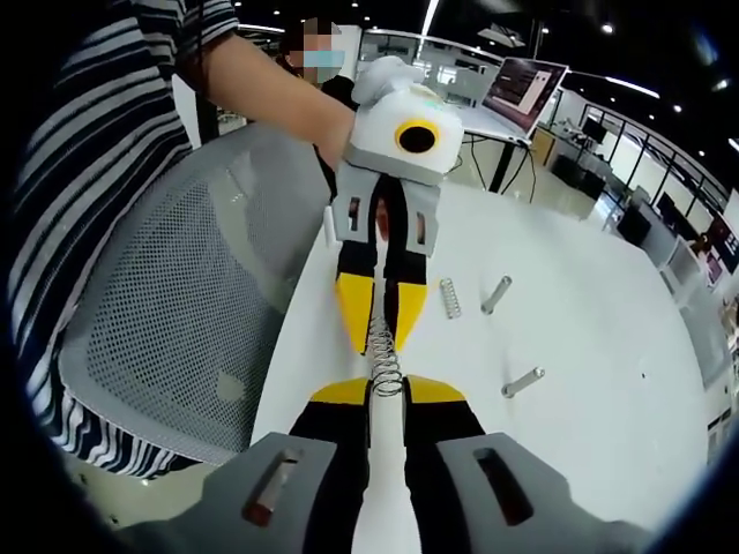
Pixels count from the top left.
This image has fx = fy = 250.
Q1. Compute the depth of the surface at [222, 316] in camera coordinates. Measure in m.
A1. Approx. 0.199 m

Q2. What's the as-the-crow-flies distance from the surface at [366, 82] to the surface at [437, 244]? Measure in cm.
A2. Approx. 26.9 cm

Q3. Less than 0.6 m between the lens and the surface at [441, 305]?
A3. Yep

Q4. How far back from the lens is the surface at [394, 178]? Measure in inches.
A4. Approx. 7.0 in

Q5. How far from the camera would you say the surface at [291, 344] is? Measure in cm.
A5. Approx. 22.8 cm

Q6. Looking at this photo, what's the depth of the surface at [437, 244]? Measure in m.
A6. Approx. 0.363 m

